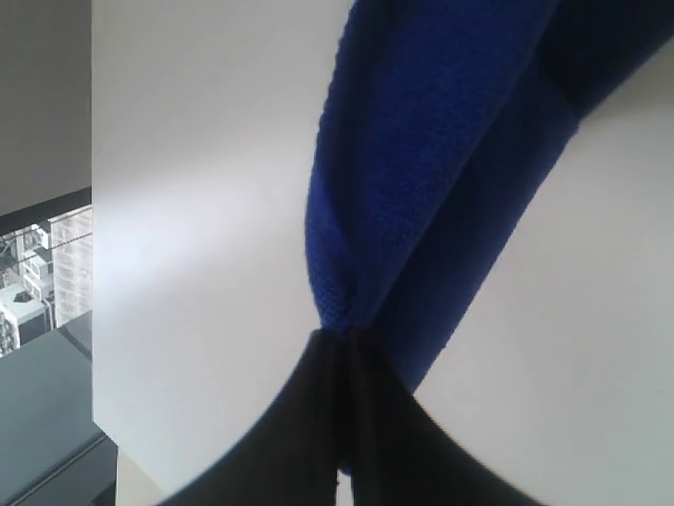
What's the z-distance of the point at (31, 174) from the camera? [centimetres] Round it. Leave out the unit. 89
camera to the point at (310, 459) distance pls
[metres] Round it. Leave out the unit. 0.07
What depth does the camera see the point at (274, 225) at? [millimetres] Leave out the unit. 410
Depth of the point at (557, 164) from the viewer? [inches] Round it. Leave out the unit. 11
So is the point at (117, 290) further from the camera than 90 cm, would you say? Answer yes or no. No
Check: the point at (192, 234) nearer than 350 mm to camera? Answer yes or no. No
